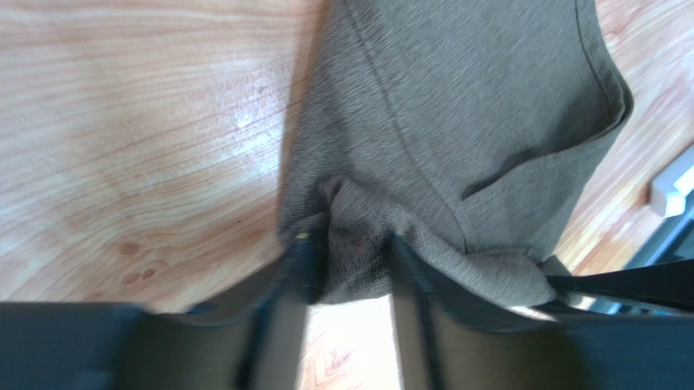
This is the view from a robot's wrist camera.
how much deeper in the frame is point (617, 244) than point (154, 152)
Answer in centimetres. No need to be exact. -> approximately 23 cm
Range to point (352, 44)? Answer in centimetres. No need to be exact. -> approximately 14 cm
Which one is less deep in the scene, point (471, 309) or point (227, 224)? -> point (471, 309)
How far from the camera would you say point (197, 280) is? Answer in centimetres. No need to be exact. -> approximately 13 cm
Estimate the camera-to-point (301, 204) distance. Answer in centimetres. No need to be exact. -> approximately 15 cm
